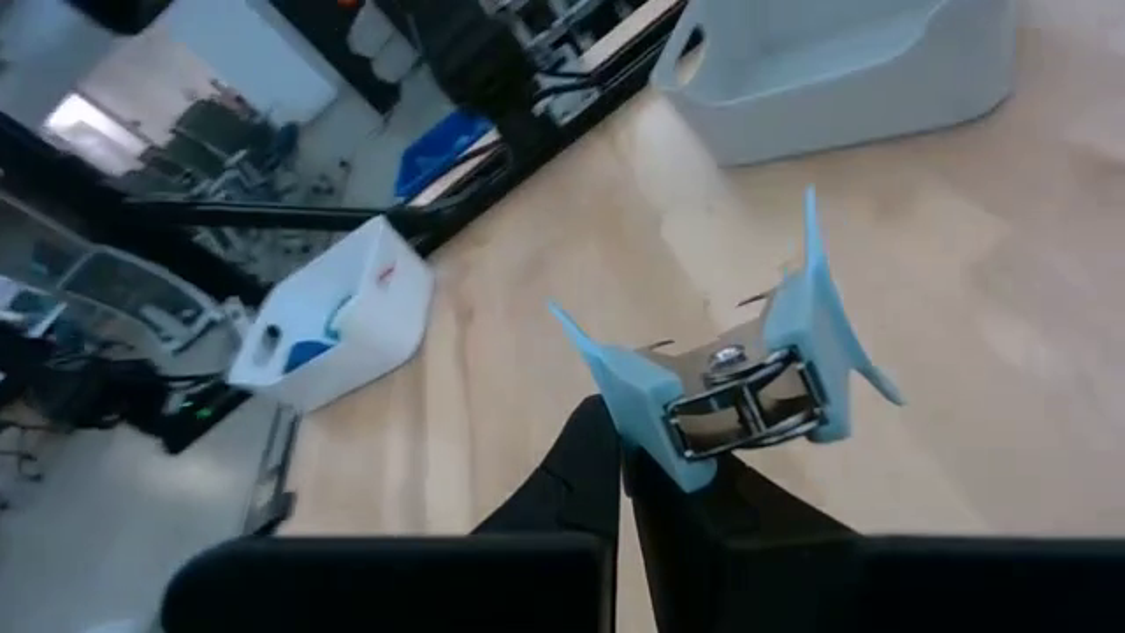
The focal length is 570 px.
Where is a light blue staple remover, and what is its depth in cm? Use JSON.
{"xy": [747, 392], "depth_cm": 7.6}
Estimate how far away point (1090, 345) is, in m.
0.218
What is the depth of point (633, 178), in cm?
48.1
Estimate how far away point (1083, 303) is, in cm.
22.7
